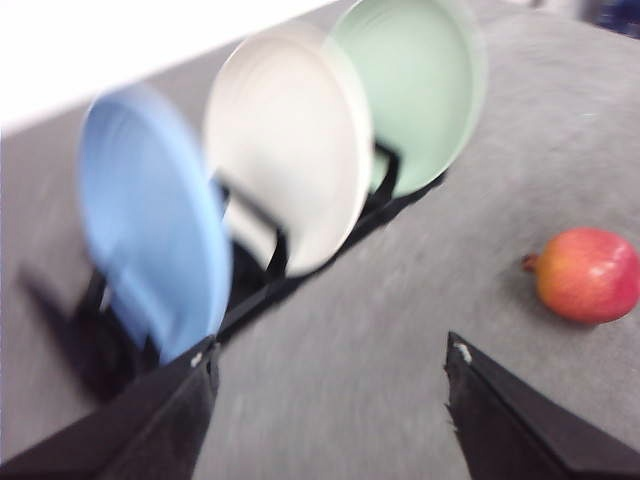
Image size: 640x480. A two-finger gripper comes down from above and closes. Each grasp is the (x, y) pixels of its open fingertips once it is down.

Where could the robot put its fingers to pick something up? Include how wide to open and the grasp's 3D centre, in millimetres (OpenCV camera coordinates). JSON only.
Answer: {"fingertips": [[30, 314], [67, 294]], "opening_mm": 30, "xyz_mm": [-229, 52, 369]}

